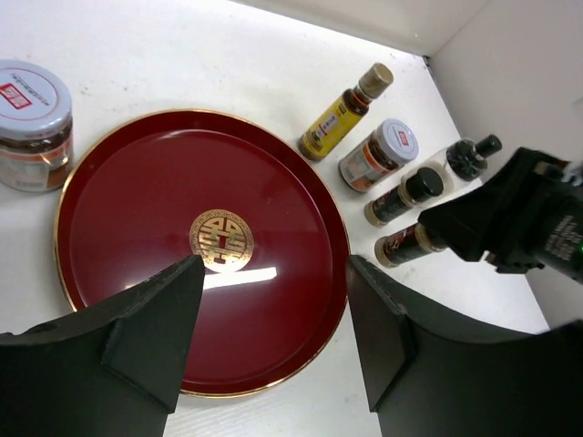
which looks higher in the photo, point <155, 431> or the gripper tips the gripper tips
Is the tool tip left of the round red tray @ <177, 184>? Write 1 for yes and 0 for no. 0
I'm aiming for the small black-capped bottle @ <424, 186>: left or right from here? right
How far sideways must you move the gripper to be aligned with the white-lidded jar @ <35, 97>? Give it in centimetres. 17.3 centimetres left
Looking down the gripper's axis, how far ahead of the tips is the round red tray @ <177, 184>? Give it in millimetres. 190 millimetres
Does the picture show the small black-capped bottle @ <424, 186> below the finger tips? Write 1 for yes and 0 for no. 0
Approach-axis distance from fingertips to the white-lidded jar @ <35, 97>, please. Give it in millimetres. 146 millimetres
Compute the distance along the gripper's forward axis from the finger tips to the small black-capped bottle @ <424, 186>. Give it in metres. 0.217 metres
